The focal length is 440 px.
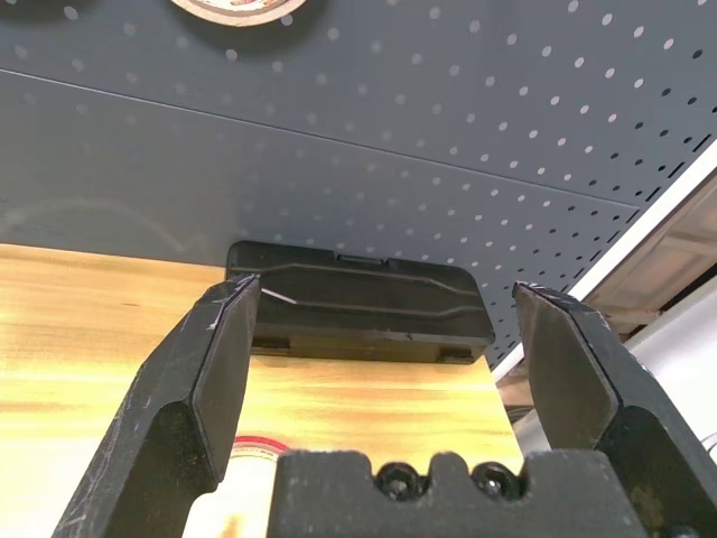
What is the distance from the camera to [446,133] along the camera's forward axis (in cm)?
28.6

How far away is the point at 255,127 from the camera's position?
0.875 feet

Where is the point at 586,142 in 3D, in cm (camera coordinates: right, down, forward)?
(16.4, -8.9, 30.4)

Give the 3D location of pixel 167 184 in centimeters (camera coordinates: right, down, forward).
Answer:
(-11.9, -5.6, 28.8)

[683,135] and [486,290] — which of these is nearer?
[683,135]

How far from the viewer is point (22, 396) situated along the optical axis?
0.795 ft

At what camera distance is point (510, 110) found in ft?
0.915

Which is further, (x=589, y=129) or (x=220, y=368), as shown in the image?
(x=589, y=129)

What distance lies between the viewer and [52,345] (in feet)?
0.874

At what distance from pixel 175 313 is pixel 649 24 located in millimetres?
344

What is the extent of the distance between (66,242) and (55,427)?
0.135 m

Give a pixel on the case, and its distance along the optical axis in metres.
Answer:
(360, 315), 0.305 metres

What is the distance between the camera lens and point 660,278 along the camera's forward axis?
973 millimetres

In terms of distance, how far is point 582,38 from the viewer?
0.827 feet

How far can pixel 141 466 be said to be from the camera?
65 millimetres

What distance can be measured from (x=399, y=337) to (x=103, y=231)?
0.221m

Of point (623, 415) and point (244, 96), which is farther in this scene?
point (244, 96)
